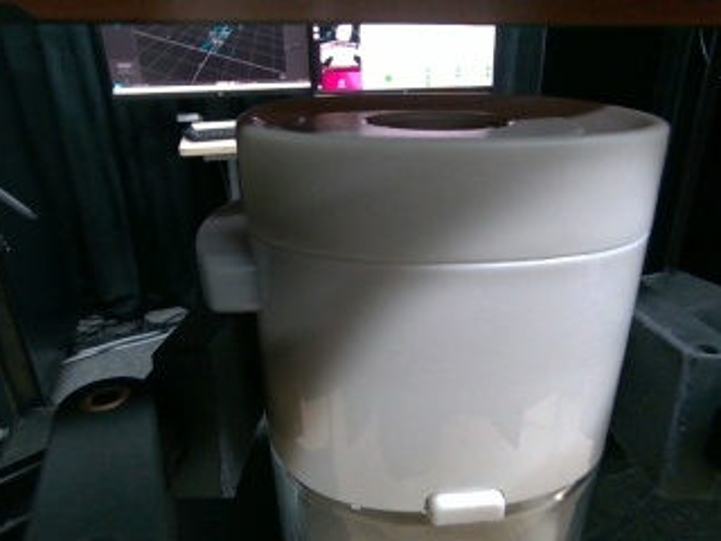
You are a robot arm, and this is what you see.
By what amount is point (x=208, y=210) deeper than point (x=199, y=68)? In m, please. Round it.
About 0.4 meters.

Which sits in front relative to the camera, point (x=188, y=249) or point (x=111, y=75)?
Point (x=111, y=75).

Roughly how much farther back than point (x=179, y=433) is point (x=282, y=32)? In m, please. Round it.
About 1.4 meters.

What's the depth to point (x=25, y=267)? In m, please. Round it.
About 1.4 meters.

